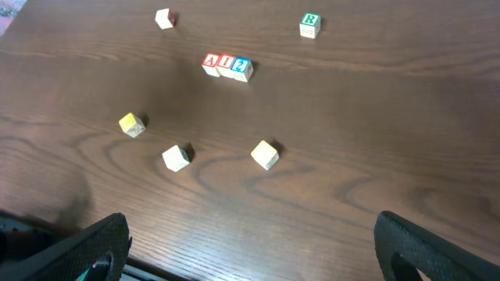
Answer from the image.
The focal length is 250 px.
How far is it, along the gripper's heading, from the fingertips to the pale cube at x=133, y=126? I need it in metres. About 0.367 m, forward only.
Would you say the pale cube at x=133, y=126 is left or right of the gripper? Going by the photo, left.
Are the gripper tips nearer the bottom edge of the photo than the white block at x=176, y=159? Yes.
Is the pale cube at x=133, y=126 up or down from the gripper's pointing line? In the gripper's frame, pointing straight at the pale cube at x=133, y=126 requires the gripper to move down.
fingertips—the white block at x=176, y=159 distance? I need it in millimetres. Looks like 347 mm.
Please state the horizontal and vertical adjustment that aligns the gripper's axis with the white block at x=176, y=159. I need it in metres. Move 0.121 m to the left and 0.134 m down.
